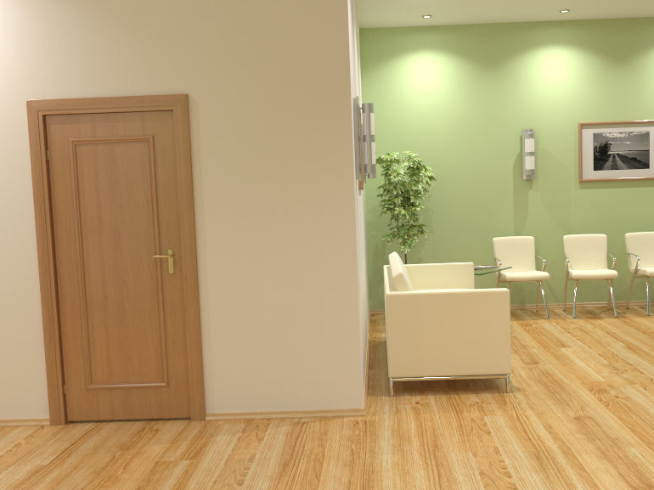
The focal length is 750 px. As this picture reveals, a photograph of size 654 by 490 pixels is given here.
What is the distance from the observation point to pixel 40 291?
4.99 metres

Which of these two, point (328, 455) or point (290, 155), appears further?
point (290, 155)

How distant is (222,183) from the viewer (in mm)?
4877

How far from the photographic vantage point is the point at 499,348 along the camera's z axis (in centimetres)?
526

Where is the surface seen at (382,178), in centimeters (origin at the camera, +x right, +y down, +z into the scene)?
(66, -78, 888)

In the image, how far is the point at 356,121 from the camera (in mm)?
5215

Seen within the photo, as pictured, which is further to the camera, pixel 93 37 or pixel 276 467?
pixel 93 37

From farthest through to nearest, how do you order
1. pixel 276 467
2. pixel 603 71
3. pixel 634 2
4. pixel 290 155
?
pixel 603 71, pixel 634 2, pixel 290 155, pixel 276 467

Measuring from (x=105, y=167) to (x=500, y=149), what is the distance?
520 cm

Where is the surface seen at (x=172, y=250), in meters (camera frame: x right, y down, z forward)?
(-1.00, 0.04, 4.94)

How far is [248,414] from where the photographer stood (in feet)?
16.3

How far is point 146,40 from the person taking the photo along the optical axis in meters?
4.84

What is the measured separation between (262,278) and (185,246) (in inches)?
21.1

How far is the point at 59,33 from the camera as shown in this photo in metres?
4.88

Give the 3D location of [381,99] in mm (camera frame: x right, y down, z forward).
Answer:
(643, -1697, 8815)

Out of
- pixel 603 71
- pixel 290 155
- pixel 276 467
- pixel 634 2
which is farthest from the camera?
pixel 603 71

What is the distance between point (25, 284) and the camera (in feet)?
16.4

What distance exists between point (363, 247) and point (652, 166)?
3.89 meters

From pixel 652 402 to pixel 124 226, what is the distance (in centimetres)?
366

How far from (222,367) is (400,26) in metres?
5.26

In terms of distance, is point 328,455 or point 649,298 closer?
point 328,455

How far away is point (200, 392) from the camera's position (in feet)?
16.3

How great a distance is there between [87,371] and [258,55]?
2338mm
